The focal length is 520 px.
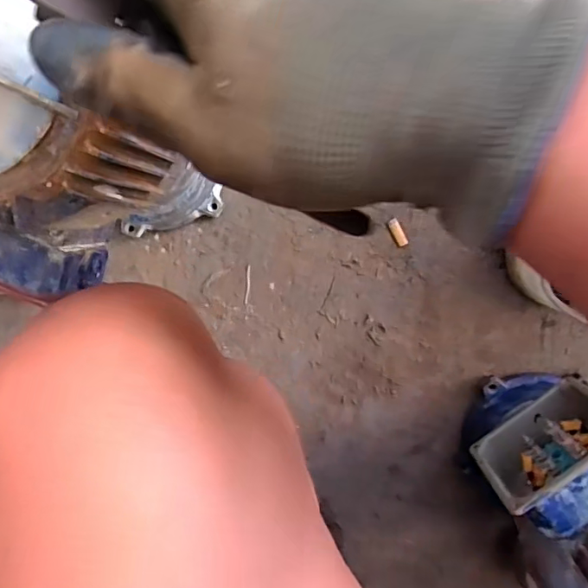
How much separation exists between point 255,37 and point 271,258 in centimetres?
48.2

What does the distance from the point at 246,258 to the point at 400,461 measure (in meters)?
0.317

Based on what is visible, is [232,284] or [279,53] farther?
[232,284]

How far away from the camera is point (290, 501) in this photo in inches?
10.58

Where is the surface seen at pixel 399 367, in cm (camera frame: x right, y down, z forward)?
(12.7, 8.7, 62.4)

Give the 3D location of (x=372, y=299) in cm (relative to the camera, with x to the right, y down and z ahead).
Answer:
(9.2, 0.7, 61.6)

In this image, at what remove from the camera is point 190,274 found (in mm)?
619

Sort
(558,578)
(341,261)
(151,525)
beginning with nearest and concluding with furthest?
(151,525) < (558,578) < (341,261)

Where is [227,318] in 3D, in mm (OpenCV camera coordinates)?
(-79, 30, 626)

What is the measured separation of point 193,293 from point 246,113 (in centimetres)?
49.5

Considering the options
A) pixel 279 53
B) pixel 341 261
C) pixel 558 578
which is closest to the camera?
pixel 279 53

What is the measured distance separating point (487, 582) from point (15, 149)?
69.4cm

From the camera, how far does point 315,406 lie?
2.079ft

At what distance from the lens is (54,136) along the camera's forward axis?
27.2 centimetres

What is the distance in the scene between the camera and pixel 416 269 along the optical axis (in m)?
0.611

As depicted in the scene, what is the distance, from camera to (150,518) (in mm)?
229

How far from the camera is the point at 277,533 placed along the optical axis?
262 mm

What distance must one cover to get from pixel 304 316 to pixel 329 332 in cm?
3.6

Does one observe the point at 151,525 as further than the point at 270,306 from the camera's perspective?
No

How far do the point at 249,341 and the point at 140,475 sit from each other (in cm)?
40.0

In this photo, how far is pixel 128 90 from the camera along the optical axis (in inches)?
6.13

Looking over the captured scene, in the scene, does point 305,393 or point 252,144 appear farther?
point 305,393

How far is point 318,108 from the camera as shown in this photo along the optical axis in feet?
0.455
